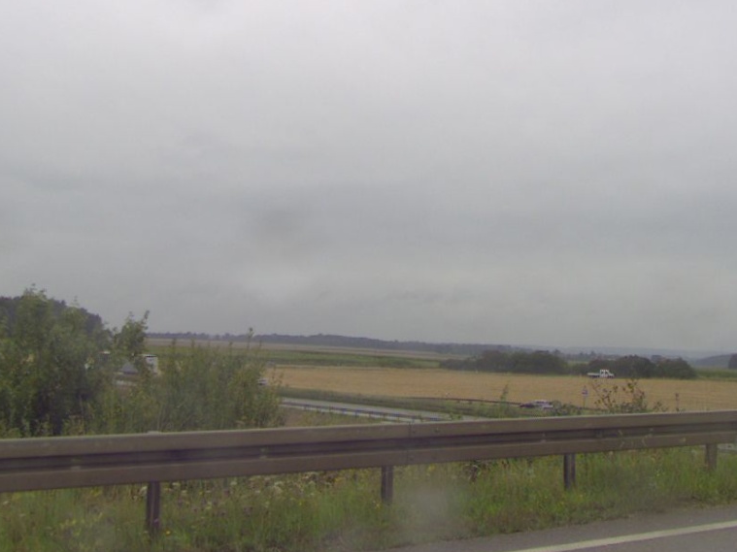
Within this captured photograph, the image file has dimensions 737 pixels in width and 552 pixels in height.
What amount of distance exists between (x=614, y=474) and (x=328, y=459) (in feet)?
9.67

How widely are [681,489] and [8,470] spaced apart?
5.92 metres

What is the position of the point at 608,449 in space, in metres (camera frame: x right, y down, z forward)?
(2.21, 1.56, 9.23)

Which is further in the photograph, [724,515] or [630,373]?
[630,373]

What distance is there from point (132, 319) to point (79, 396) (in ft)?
3.86

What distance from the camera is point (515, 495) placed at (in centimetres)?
797

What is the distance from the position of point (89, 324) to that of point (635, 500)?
7064 millimetres

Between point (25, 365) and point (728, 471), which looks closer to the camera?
point (728, 471)

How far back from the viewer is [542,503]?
25.5 ft

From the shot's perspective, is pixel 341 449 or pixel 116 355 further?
pixel 116 355

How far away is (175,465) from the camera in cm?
587

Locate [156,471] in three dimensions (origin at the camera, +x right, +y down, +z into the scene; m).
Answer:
(-1.35, 1.19, 5.91)

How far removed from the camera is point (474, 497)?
7.61 metres

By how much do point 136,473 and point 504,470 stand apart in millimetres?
3861

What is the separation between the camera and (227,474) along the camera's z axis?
6937mm

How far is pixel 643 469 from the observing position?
8.74m

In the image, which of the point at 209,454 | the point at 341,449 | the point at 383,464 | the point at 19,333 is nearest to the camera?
the point at 209,454

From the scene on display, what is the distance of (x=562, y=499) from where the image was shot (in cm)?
790

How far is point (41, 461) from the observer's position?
545cm

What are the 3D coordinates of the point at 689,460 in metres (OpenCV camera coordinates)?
(3.00, 1.70, 9.47)

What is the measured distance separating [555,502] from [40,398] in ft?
20.4

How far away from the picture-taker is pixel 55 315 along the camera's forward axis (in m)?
11.1

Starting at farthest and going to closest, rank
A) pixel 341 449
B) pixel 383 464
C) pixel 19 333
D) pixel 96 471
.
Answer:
pixel 19 333 → pixel 383 464 → pixel 341 449 → pixel 96 471
